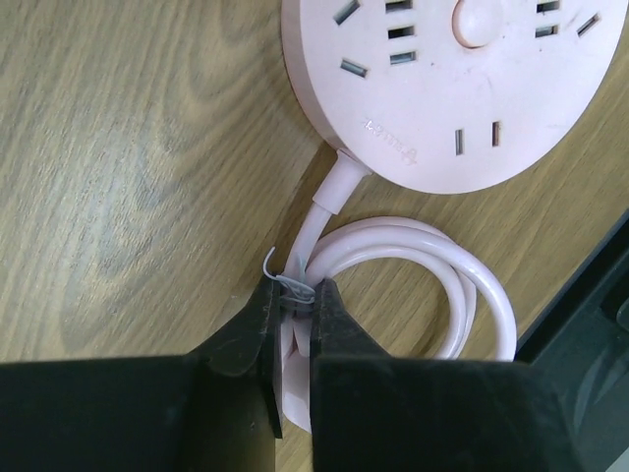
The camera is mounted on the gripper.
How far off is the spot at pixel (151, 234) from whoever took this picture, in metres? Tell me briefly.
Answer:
That's 0.134 metres.
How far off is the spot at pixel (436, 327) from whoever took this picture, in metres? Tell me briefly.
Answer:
That's 0.180 metres.
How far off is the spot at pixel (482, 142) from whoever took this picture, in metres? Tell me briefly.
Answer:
That's 0.117 metres.
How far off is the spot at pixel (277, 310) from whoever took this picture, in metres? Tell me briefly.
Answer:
That's 0.105 metres.
